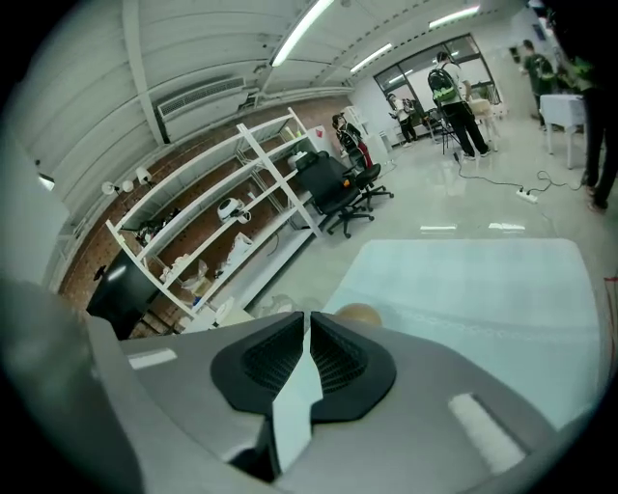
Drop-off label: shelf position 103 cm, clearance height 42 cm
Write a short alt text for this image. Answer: Fisheye view past a gripper towards a pale tabletop, with shelves and people in a workshop-like room.
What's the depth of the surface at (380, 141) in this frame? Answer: 3.52 m
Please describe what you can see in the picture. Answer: Beyond your dark gripper fingers are a pale tabletop with a partly hidden round tan object, white shelving against a brick wall, black office chairs, and several people standing in a bright room.
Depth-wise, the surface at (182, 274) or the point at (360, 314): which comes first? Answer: the point at (360, 314)
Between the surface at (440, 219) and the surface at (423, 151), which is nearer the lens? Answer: the surface at (440, 219)
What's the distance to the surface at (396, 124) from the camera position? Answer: 3.46 m
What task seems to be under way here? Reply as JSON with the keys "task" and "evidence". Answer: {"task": "unclear, possibly approaching a round tan object at the table's edge", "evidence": "the gripper is near a partly hidden round tan object beside a pale tabletop"}
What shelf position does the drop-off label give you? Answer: 103 cm
